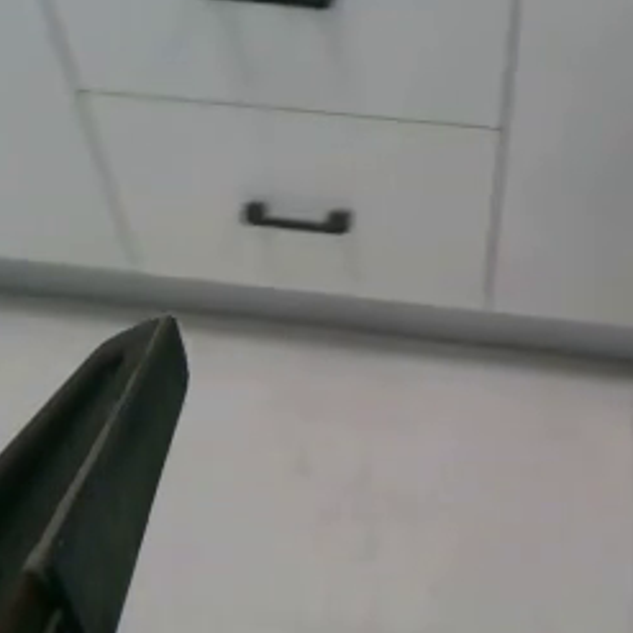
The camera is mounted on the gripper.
Q: What is the longest measurement of the drawers in cm? Just the number.
A: 35.4
